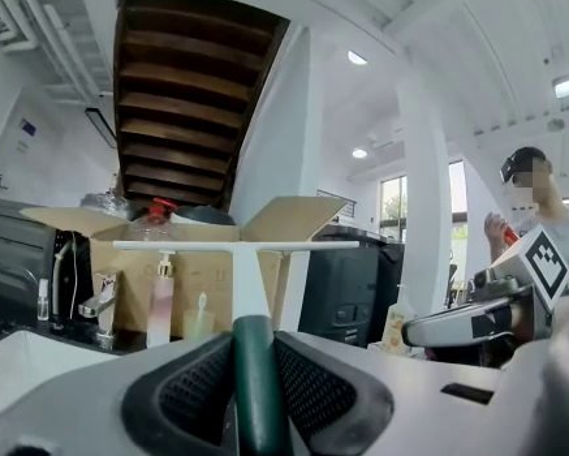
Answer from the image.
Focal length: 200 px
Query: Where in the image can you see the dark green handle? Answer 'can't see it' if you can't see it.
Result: (257, 407)
